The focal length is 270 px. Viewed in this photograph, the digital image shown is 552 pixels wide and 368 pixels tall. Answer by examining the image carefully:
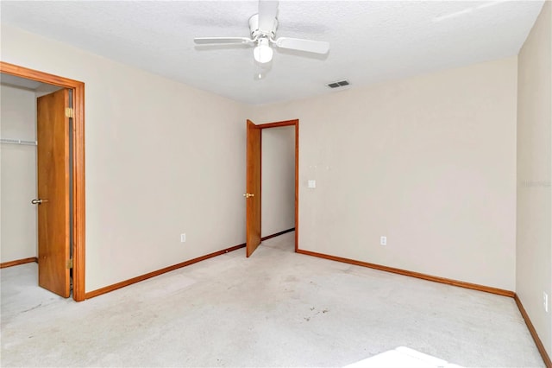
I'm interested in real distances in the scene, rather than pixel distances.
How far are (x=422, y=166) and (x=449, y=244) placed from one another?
3.12 feet

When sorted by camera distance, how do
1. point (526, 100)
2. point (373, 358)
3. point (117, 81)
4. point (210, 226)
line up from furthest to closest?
point (210, 226), point (117, 81), point (526, 100), point (373, 358)

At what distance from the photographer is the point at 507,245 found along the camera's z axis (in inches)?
111

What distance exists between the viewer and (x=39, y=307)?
8.27ft

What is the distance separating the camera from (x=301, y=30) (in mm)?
2260

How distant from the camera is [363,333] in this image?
2156 millimetres

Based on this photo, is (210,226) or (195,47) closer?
(195,47)

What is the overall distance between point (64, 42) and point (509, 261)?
4.87 meters

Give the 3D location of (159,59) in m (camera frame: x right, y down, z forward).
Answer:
(-1.22, -1.31, 2.87)

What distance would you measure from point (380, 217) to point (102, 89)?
3.57 m

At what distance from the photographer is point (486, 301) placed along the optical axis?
2693 mm

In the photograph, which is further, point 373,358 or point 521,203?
point 521,203

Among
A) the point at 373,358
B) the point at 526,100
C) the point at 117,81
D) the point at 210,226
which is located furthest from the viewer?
the point at 210,226

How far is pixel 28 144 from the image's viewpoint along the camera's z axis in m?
3.81

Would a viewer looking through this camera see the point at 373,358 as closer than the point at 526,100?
Yes

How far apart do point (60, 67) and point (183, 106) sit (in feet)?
4.47

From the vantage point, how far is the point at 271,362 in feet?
5.95

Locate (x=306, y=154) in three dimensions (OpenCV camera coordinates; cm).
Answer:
(48, -47, 429)

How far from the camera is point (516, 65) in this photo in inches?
108

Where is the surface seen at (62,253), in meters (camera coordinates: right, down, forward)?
(-2.16, 0.70, 2.77)

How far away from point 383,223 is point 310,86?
81.5 inches

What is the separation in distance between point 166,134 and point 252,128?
53.0 inches

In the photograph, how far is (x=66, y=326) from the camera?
7.26 feet
